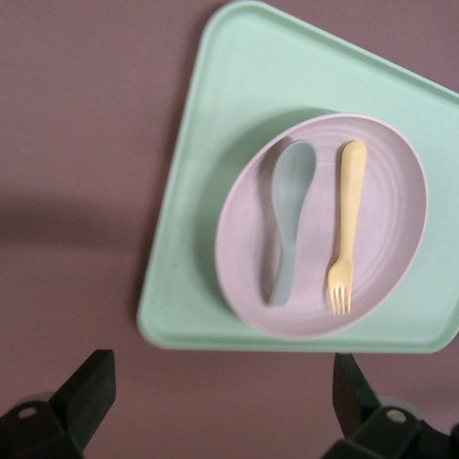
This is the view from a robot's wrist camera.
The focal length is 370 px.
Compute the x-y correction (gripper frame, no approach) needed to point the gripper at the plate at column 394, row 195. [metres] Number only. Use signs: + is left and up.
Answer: -0.139, 0.081
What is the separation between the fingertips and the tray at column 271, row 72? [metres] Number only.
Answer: 0.211
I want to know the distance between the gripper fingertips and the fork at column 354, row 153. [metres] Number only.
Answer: 0.198
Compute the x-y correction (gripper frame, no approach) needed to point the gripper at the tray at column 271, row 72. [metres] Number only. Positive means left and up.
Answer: -0.027, 0.170
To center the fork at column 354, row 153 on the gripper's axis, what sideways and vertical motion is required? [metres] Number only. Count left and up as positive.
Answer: -0.093, 0.113
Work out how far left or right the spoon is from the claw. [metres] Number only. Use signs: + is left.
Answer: -0.045
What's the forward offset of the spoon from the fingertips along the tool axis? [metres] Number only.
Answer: 0.112
